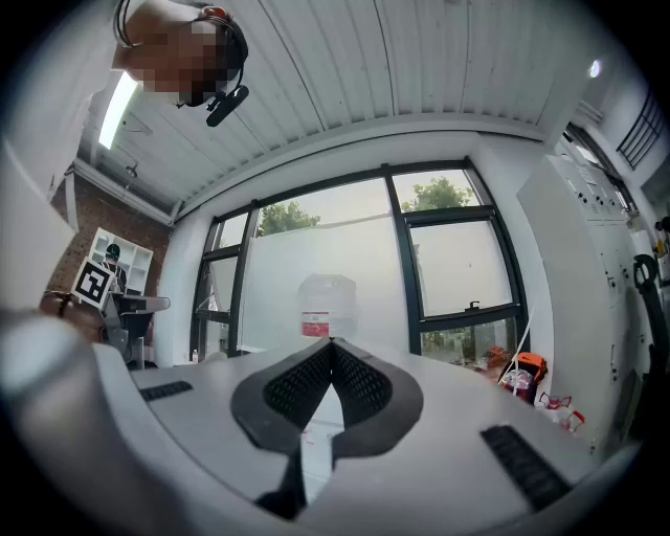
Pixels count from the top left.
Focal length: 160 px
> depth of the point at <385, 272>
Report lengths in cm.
I'd say 117.2 cm.
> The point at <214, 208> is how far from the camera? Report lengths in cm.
It's roughly 190.6 cm from the lens.
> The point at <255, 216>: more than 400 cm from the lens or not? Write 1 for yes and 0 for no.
0
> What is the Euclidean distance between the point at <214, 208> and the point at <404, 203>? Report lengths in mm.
About 2490 mm, straight-line.
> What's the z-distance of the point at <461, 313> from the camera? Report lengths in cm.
Roughly 88.6 cm.
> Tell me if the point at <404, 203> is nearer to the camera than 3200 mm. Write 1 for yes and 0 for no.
1
